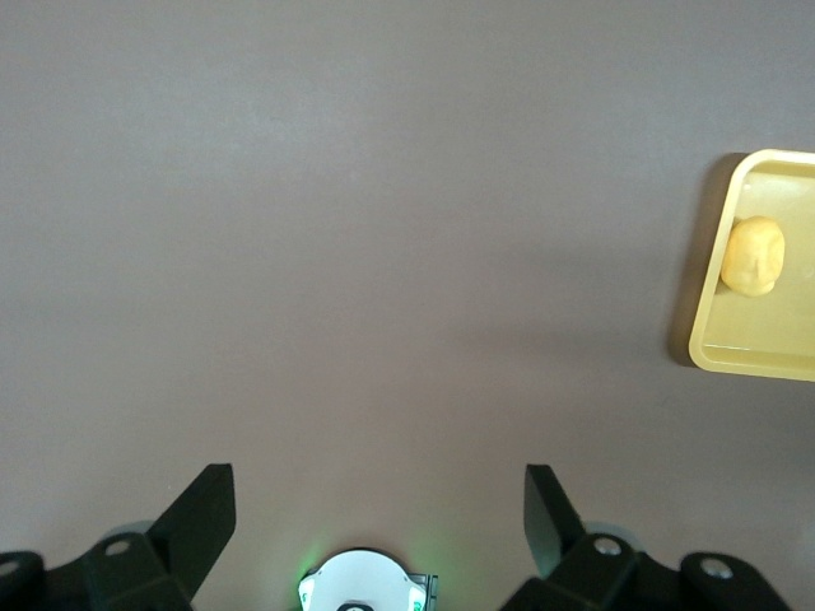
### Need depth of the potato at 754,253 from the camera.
~0.548 meters

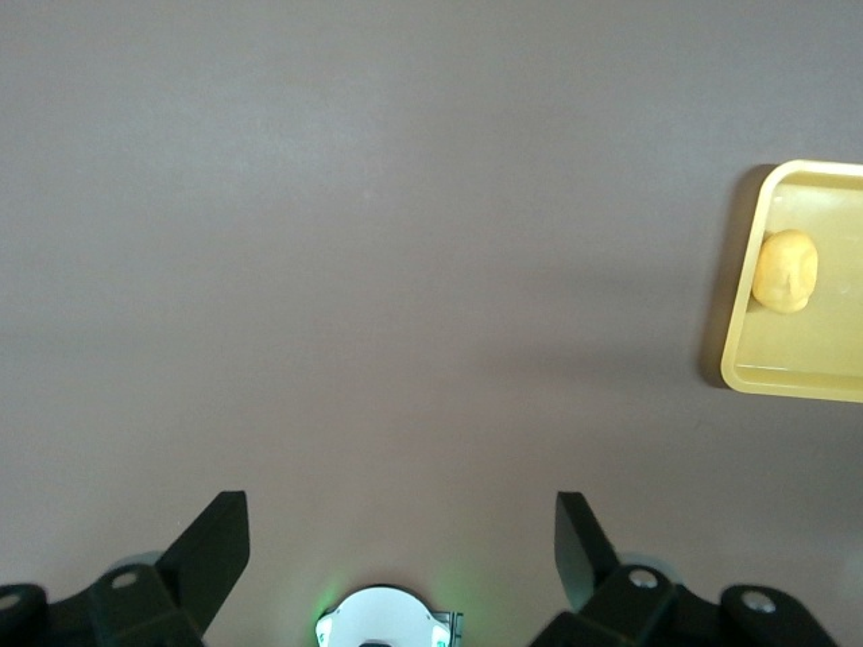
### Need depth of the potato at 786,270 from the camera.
~0.556 meters

